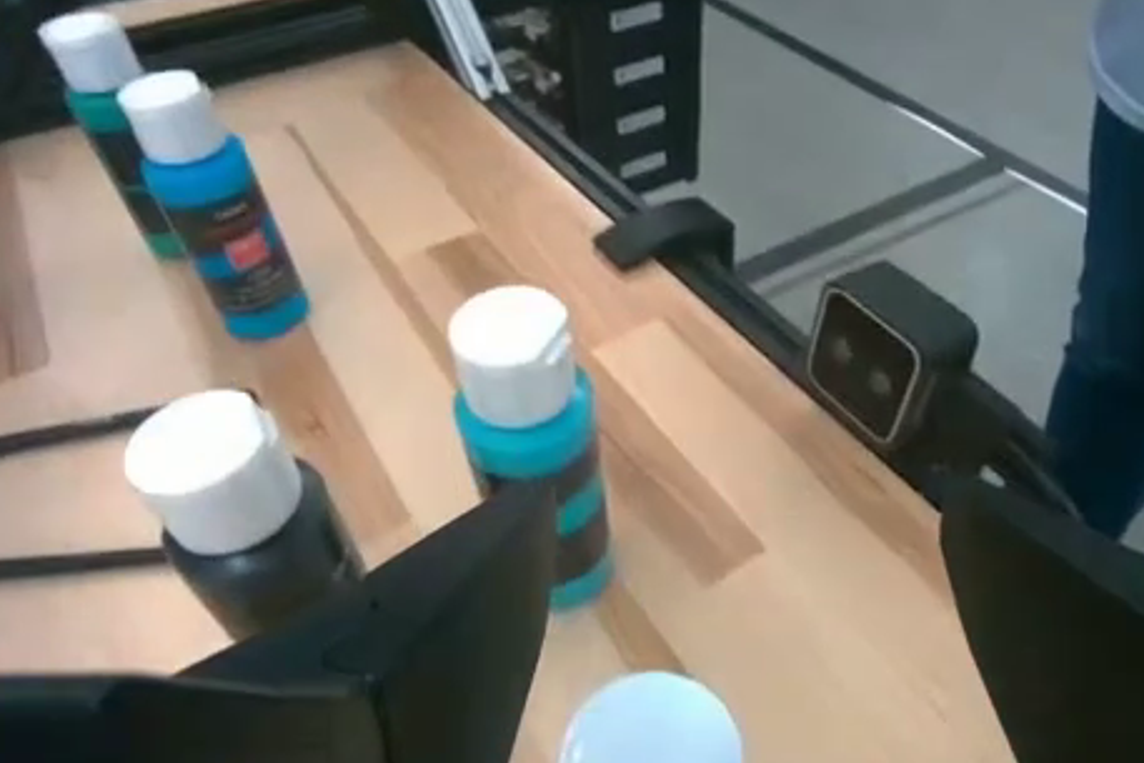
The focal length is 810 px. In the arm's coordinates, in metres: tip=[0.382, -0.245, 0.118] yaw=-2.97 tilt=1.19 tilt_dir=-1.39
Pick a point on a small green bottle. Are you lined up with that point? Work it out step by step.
Small green bottle: pixel (81, 36)
Going straight down, the gripper lands: below the picture
Offset right in the picture ≈ -0.241 m
Offset up in the picture ≈ 0.241 m
Picture right, in the arm's axes = (cos(yaw), sin(yaw)) = (cos(-2.97), sin(-2.97)) = (-0.985, -0.171)
Picture up, in the arm's axes = (-sin(yaw), cos(yaw)) = (0.171, -0.985)
Move = offset right × picture right + offset up × picture up = -0.241 × (-0.985, -0.171) + 0.241 × (0.171, -0.985) = (0.279, -0.196) m
Goal = tip + move = (0.382, -0.245) + (0.279, -0.196) = (0.661, -0.441) m
Distance to move = √(0.279² + (-0.196)²) = 0.341 m
Lined up (within 0.02 m)? 0.341 ≥ 0.02, so no
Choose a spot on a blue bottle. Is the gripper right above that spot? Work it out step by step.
Blue bottle: pixel (204, 188)
Going straight down, the gripper lands: below the picture
Offset right in the picture ≈ -0.182 m
Offset up in the picture ≈ 0.181 m
Picture right, in the arm's axes = (cos(yaw), sin(yaw)) = (cos(-2.97), sin(-2.97)) = (-0.985, -0.171)
Picture up, in the arm's axes = (-sin(yaw), cos(yaw)) = (0.171, -0.985)
Move = offset right × picture right + offset up × picture up = -0.182 × (-0.985, -0.171) + 0.181 × (0.171, -0.985) = (0.210, -0.147) m
Goal = tip + move = (0.382, -0.245) + (0.210, -0.147) = (0.592, -0.392) m
Distance to move = √(0.210² + (-0.147)²) = 0.256 m
Lined up (within 0.02 m)? 0.256 ≥ 0.02, so no
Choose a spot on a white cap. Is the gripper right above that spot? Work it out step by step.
White cap: pixel (211, 466)
Going straight down, the gripper lands: below the picture
Offset right in the picture ≈ -0.103 m
Offset up in the picture ≈ 0.033 m
Picture right, in the arm's axes = (cos(yaw), sin(yaw)) = (cos(-2.97), sin(-2.97)) = (-0.985, -0.171)
Picture up, in the arm's axes = (-sin(yaw), cos(yaw)) = (0.171, -0.985)
Move = offset right × picture right + offset up × picture up = -0.103 × (-0.985, -0.171) + 0.033 × (0.171, -0.985) = (0.107, -0.015) m
Goal = tip + move = (0.382, -0.245) + (0.107, -0.015) = (0.489, -0.260) m
Distance to move = √(0.107² + (-0.015)²) = 0.108 m
Lined up (within 0.02 m)? 0.108 ≥ 0.02, so no
